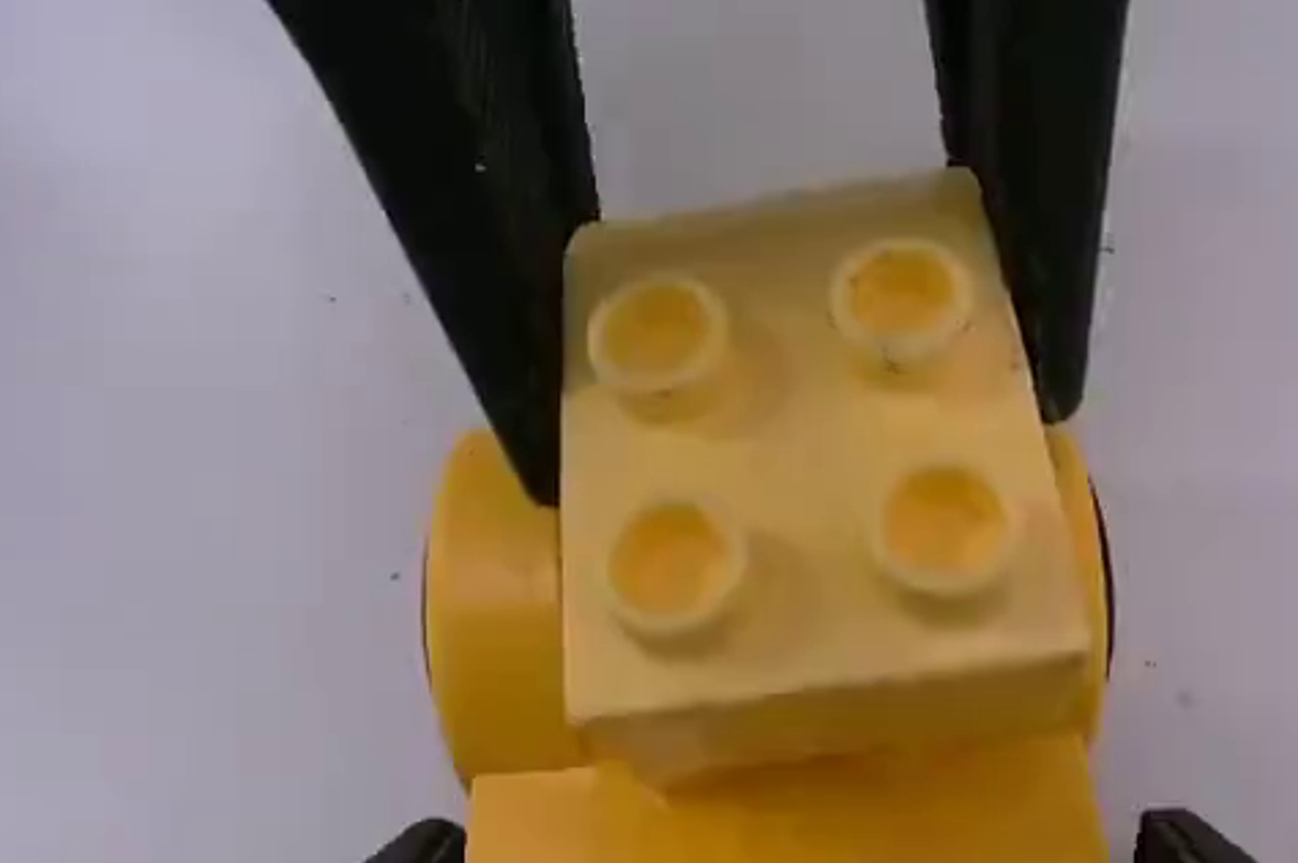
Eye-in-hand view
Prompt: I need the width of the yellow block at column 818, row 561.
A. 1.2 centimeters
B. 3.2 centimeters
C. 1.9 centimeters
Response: B

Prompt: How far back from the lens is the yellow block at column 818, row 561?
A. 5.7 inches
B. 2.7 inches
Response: B

